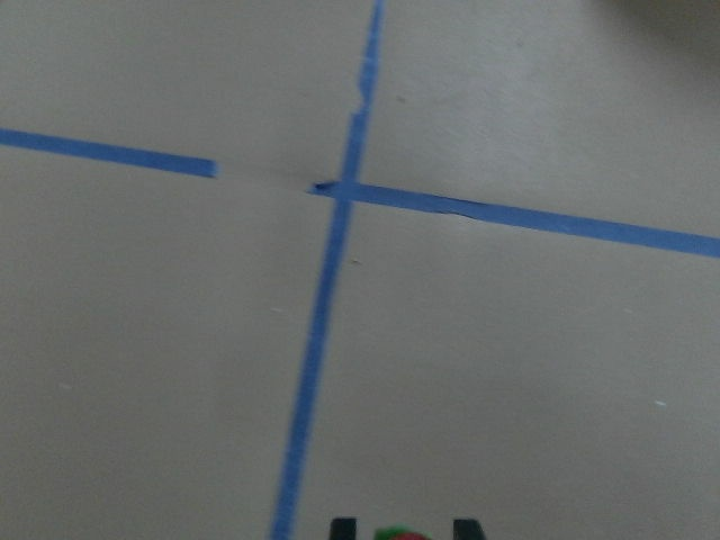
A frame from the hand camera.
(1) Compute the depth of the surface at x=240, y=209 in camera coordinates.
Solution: Maybe 274 mm.
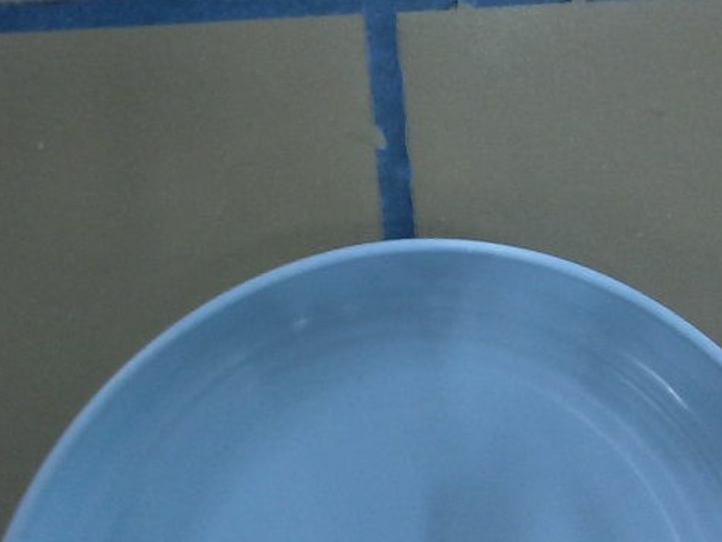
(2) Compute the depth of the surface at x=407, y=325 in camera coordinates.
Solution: Maybe 182 mm.
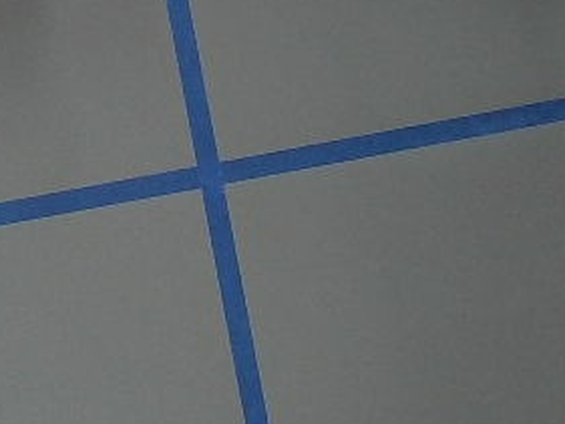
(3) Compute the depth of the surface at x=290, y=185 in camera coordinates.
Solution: Maybe 411 mm.
